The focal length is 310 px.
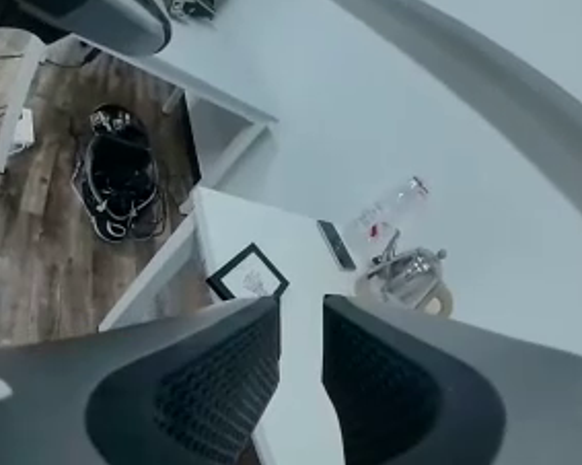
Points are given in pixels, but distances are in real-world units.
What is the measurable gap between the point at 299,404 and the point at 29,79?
3.884 ft

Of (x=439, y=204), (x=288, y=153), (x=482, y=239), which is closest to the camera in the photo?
(x=482, y=239)

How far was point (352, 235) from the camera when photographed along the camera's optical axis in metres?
0.992

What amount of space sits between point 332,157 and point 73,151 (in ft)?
4.203

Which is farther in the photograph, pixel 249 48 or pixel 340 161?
pixel 249 48

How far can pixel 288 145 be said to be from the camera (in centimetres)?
140.0

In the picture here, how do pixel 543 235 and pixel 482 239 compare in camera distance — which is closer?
pixel 543 235

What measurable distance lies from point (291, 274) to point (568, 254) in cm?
68.8

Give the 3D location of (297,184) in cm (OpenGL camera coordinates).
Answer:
(2.6, 20.5, -132.5)

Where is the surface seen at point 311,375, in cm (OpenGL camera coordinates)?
(3.5, -26.1, -56.8)

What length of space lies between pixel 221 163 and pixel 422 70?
1.055 m

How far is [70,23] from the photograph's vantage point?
0.107 meters

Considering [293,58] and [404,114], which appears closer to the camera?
[404,114]

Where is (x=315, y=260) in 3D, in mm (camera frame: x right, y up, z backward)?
(62, -72, -809)

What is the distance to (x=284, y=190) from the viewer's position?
4.489 ft

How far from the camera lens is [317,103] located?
1.314m

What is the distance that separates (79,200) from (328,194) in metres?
1.090

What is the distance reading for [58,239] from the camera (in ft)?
3.607

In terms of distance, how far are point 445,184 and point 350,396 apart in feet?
3.013

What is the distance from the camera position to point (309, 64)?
1402 millimetres

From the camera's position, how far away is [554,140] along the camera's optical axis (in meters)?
0.663

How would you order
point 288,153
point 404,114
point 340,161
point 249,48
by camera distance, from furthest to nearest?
point 249,48, point 288,153, point 340,161, point 404,114

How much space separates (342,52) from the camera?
1255mm
